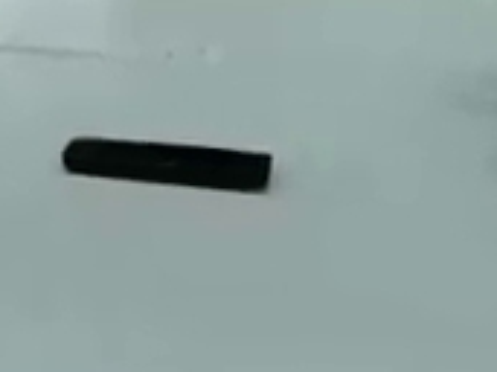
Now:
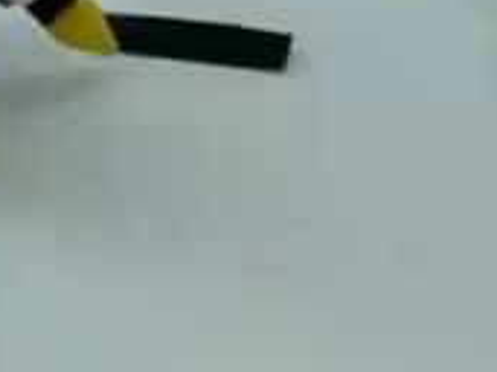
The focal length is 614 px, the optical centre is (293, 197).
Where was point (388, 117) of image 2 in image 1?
[365, 228]
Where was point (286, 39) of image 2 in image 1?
[266, 159]
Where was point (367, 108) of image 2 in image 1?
[345, 221]
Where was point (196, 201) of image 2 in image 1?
[184, 318]
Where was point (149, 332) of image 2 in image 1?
out of view
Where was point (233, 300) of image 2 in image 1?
out of view
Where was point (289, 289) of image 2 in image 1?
out of view
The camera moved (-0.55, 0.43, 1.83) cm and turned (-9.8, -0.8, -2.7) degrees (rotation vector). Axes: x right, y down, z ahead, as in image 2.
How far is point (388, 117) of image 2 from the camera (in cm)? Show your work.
Match in image 1: (365, 228)
Lens distortion: small
Corrected for the turn = (365, 228) rotated by (9.8, 0.8, 2.7) degrees = (375, 126)
Disparity in x = 375 - 388 = -13 px
Pixels from centre = 375 - 293 = 82 px
Depth = (focal length × move right - pixels from centre × move ahead) / disparity = (614 × (-0.55) - 82 × 1.83) / (-13) = (-337.7 - 150.06) / (-13) = -487.76 / (-13) = 37.5 cm
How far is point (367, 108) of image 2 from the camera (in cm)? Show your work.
Match in image 1: (345, 221)
Lens distortion: small
Corrected for the turn = (345, 221) rotated by (9.8, 0.8, 2.7) degrees = (355, 118)
Disparity in x = 355 - 367 = -12 px
Pixels from centre = 355 - 293 = 62 px
Depth = (focal length × move right - pixels from centre × move ahead) / disparity = (614 × (-0.55) - 62 × 1.83) / (-12) = (-337.7 - 113.46) / (-12) = -451.16 / (-12) = 37.6 cm
